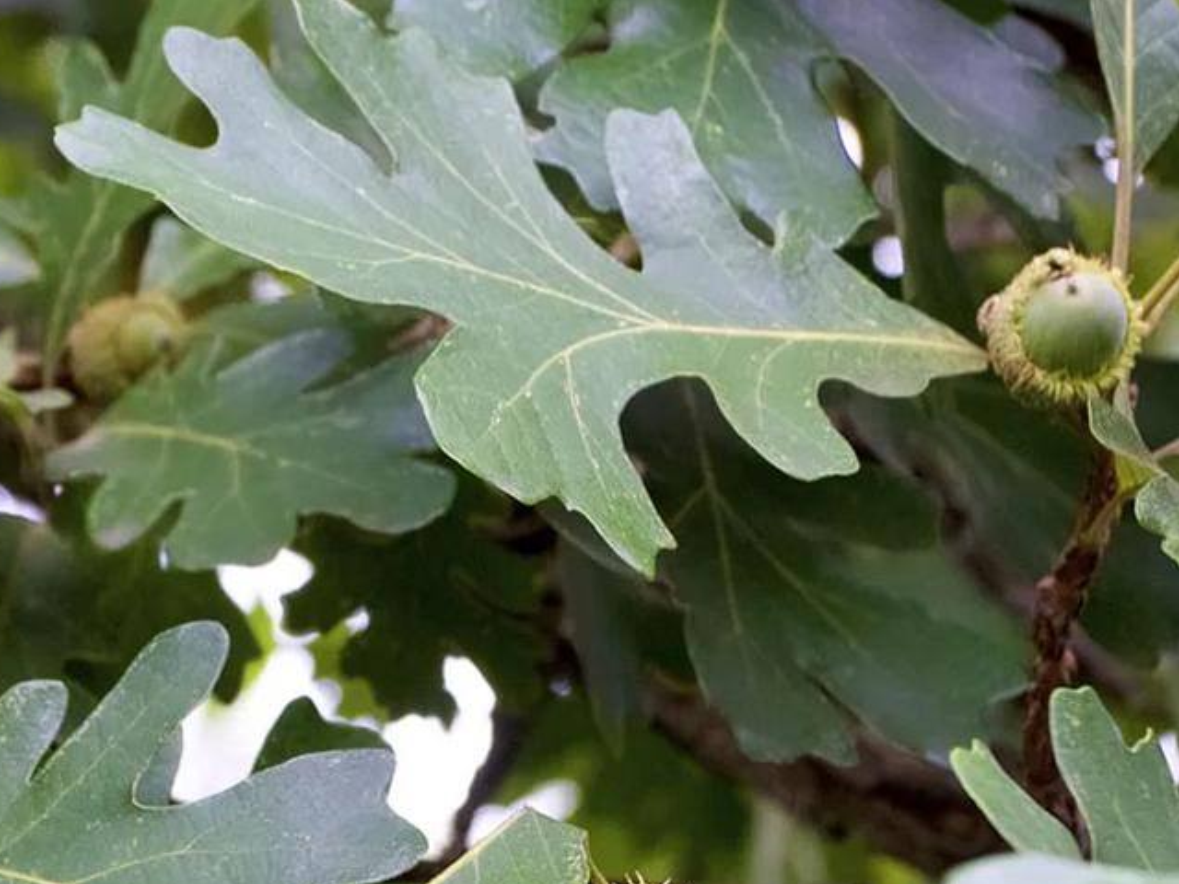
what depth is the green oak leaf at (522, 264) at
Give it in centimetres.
56 centimetres

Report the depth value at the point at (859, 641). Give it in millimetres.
646 millimetres

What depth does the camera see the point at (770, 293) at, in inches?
22 inches

